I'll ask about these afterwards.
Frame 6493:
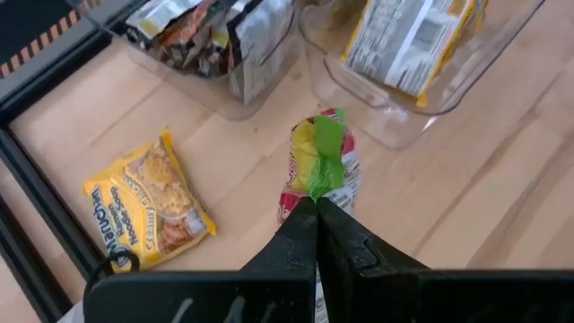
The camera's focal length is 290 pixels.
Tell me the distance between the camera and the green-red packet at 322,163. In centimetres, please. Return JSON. {"result_cm": 10.5}
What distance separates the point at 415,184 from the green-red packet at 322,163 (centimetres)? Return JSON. {"result_cm": 25.8}
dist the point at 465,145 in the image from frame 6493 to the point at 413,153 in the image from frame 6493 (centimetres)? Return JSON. {"result_cm": 6.1}
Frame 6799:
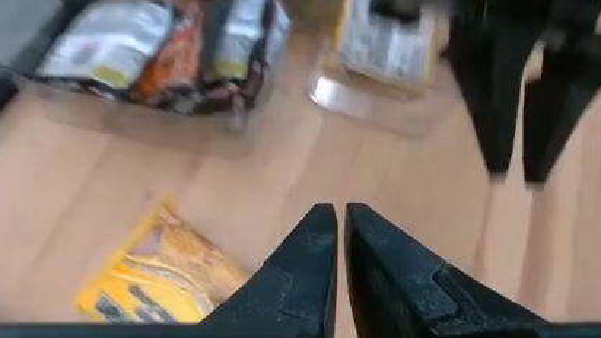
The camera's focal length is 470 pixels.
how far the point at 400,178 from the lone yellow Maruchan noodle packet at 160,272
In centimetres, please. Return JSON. {"result_cm": 24.7}
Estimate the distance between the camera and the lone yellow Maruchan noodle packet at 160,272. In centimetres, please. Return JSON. {"result_cm": 38.9}
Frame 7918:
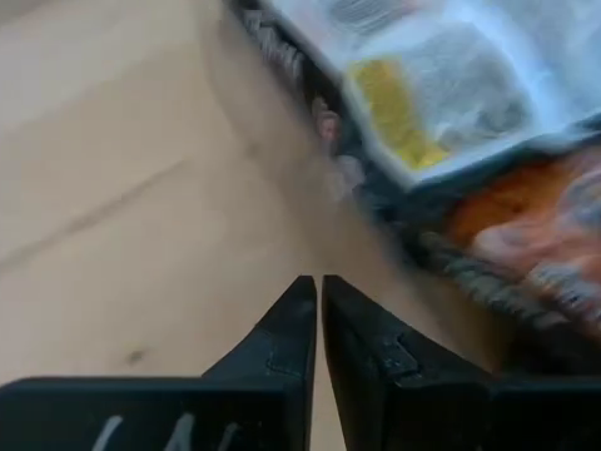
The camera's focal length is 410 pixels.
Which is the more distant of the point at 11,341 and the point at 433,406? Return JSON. {"result": "point at 11,341"}
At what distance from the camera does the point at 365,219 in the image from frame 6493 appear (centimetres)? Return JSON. {"result_cm": 31.9}
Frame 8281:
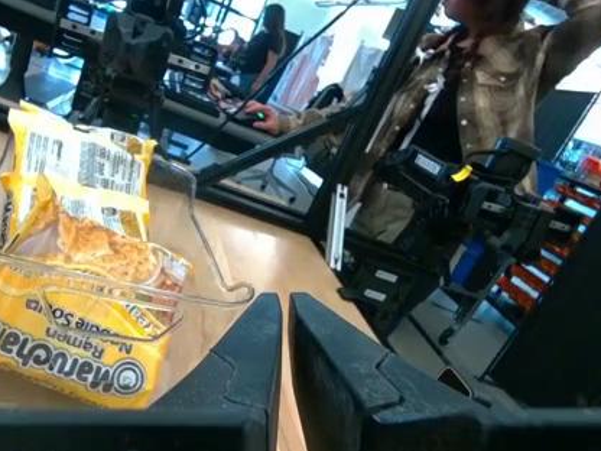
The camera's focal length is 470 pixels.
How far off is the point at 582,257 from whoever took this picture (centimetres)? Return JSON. {"result_cm": 266.7}
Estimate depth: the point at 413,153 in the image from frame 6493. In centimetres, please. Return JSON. {"result_cm": 33.8}
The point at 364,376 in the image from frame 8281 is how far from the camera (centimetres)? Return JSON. {"result_cm": 6.8}
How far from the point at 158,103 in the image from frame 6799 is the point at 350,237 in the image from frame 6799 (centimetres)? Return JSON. {"result_cm": 35.4}
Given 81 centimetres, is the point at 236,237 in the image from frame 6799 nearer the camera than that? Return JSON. {"result": true}
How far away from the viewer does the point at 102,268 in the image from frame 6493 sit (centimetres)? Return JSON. {"result_cm": 29.0}
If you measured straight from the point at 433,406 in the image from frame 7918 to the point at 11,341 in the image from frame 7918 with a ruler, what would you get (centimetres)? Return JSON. {"result_cm": 16.5}
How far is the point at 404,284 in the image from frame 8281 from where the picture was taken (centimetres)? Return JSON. {"result_cm": 90.8}
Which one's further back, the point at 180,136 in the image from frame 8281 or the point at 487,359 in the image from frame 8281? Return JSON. {"result": "point at 487,359 in the image from frame 8281"}
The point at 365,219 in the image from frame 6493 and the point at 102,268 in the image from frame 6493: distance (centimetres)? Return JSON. {"result_cm": 27.7}
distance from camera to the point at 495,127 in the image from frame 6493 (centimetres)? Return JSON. {"result_cm": 34.1}
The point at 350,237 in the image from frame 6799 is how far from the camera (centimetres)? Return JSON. {"result_cm": 9.2}
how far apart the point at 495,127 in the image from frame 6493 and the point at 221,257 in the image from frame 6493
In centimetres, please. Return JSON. {"result_cm": 35.0}
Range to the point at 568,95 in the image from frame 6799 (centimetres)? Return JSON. {"result_cm": 23.7}
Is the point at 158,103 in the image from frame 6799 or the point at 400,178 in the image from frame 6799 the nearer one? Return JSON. {"result": "point at 158,103 in the image from frame 6799"}
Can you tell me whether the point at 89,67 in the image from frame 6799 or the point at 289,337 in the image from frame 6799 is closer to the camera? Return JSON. {"result": "point at 289,337 in the image from frame 6799"}
